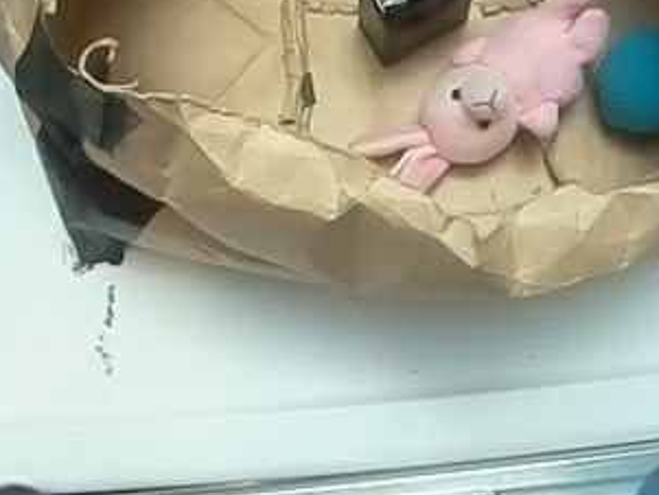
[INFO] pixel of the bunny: (487, 101)
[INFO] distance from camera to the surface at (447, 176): 29 cm
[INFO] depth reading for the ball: 27 cm
